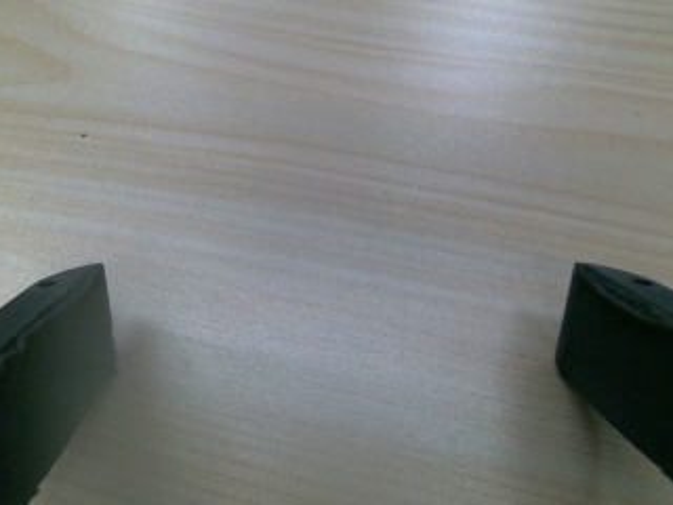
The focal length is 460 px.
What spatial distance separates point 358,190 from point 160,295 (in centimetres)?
5.4

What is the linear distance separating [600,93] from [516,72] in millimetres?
25

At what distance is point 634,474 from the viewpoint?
0.274 feet

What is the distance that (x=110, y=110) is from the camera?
0.404ft

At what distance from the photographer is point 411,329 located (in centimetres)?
10.1

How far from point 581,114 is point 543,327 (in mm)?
67

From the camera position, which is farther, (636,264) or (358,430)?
(636,264)

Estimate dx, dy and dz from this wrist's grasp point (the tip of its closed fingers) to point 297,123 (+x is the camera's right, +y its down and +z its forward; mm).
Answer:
(-9, -42, 13)

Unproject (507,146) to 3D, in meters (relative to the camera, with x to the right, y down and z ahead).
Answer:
(0.046, -0.029, 0.128)

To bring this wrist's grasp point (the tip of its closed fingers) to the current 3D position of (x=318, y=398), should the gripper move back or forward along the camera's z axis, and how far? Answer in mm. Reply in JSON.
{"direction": "back", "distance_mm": 20}

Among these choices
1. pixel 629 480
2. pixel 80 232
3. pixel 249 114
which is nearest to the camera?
pixel 629 480

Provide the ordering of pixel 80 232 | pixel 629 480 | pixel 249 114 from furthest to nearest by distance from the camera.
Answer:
pixel 249 114 > pixel 80 232 > pixel 629 480

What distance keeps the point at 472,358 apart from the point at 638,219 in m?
0.058

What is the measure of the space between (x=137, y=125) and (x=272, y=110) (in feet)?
0.123

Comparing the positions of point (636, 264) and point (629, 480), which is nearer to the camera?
point (629, 480)

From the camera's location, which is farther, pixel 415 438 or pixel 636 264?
pixel 636 264

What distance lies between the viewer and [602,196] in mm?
122

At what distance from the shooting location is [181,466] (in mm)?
85

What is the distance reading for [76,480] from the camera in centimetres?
7.7

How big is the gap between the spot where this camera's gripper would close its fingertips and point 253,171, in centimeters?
3.4

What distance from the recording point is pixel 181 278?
0.103 meters

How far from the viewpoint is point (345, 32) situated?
14.4 cm

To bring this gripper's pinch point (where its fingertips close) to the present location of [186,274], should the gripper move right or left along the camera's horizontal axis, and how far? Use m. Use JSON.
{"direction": "left", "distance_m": 0.033}

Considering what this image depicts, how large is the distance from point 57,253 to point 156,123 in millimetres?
44

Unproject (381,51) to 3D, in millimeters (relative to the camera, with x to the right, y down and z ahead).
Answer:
(13, -61, 141)

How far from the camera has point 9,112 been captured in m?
0.120

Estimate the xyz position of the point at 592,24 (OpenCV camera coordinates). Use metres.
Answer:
(0.081, -0.073, 0.154)
